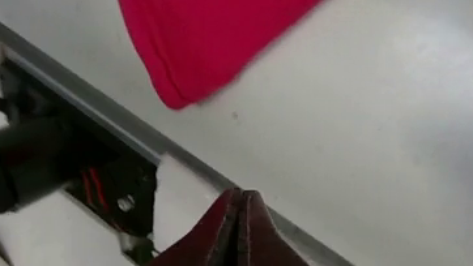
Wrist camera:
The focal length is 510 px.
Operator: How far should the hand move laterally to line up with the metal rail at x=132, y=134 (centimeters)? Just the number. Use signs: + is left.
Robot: 8.5
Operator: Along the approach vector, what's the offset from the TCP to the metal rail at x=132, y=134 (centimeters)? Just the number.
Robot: 15.0
